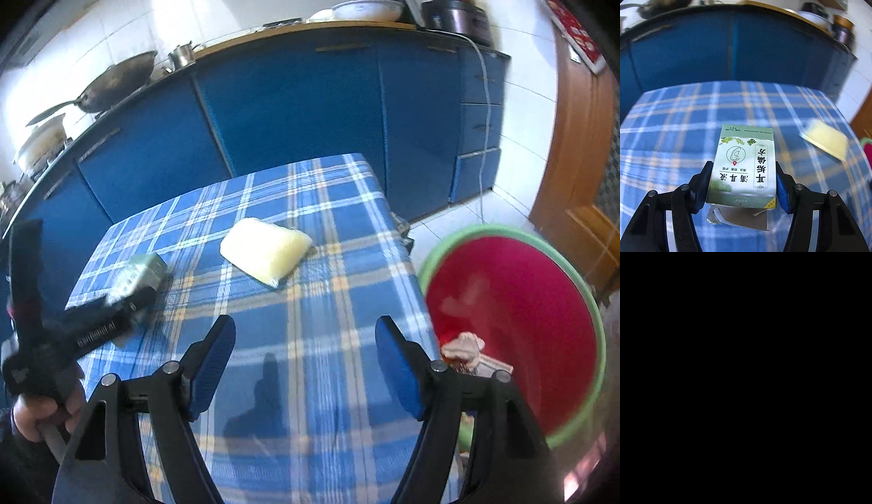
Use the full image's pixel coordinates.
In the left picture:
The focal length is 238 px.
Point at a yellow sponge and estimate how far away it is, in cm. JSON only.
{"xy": [268, 250], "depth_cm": 19.3}
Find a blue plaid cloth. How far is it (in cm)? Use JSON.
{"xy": [310, 194], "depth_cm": 28.1}
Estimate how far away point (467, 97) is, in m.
0.60
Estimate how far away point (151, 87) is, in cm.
33.9
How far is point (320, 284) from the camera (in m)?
0.19
